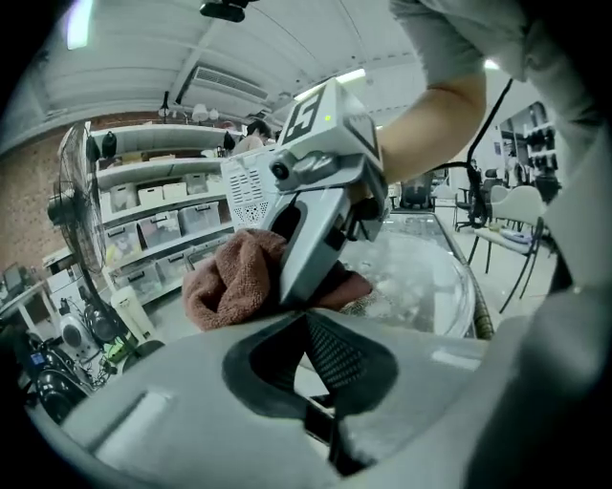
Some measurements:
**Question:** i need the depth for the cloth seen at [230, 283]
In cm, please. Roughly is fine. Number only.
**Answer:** 10

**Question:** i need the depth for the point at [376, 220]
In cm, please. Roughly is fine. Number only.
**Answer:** 14

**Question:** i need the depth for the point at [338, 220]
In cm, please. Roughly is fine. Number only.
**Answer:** 12

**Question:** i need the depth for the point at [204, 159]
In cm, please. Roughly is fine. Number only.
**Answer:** 132

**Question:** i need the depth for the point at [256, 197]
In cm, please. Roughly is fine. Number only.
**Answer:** 38

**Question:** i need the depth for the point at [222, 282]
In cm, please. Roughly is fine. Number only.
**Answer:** 11

